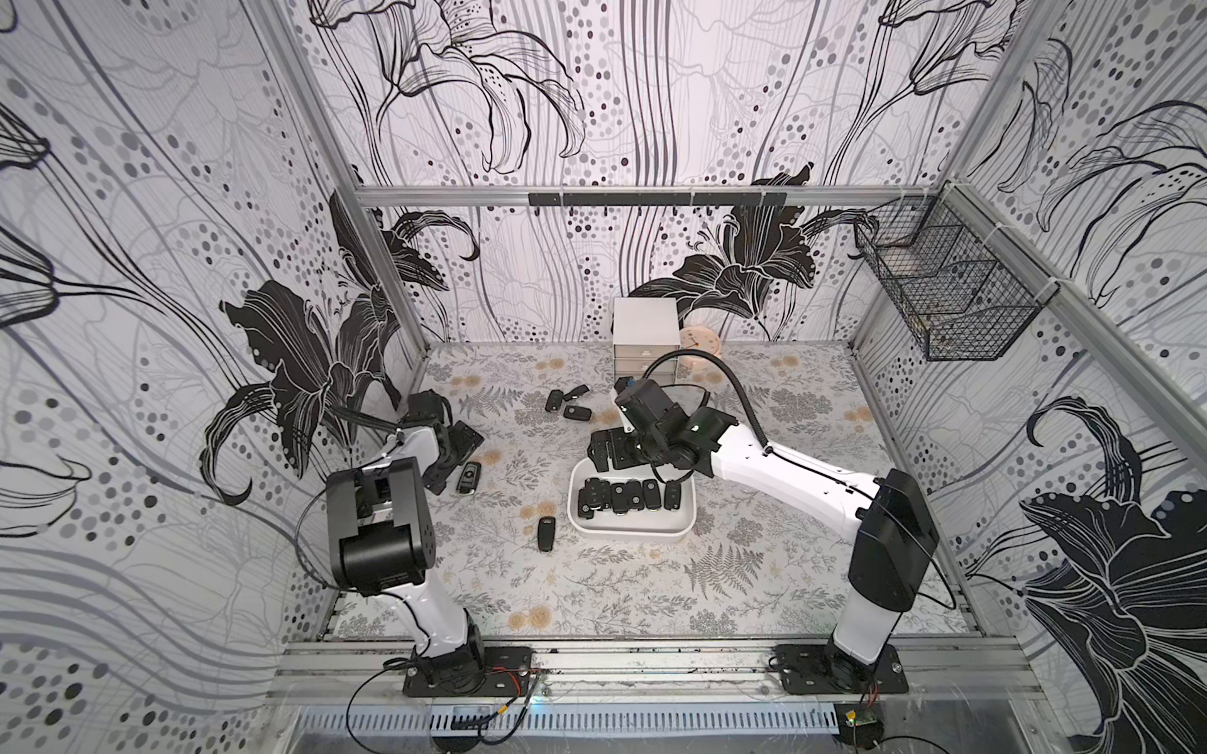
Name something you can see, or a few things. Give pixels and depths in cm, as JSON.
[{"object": "black upright key", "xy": [547, 526], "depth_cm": 90.4}, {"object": "black key", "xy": [605, 486], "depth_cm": 95.5}, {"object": "black key front", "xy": [620, 493], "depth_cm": 94.2}, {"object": "black key near tray", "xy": [589, 495], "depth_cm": 93.2}]
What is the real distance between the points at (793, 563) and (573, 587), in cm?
41.6
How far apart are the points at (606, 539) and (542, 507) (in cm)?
15.0
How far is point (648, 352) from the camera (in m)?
1.051
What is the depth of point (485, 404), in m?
1.114
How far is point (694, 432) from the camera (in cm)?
59.1
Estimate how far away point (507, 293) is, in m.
1.147
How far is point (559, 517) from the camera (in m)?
0.926
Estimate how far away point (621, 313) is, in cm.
109.9
